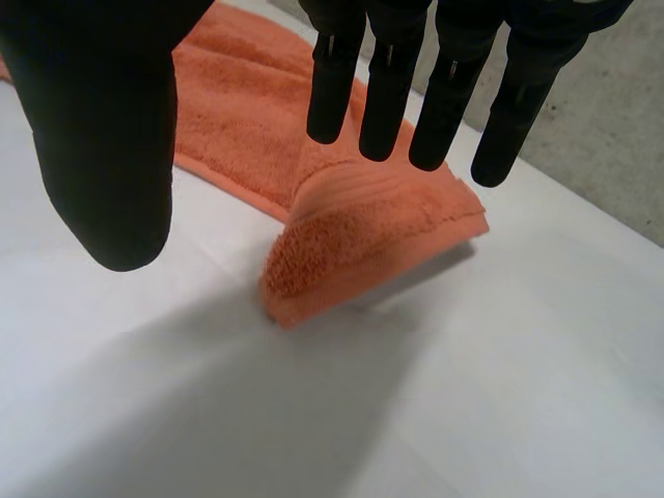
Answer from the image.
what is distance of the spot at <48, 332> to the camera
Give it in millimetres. I'd say 214 mm.
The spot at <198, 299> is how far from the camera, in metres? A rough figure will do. 0.25 m.
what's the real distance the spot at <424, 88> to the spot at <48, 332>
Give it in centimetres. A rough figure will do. Close to 60 cm.
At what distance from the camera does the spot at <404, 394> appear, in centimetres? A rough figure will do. 25 cm from the camera.
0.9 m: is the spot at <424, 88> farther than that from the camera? No.
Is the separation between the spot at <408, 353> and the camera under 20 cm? No.
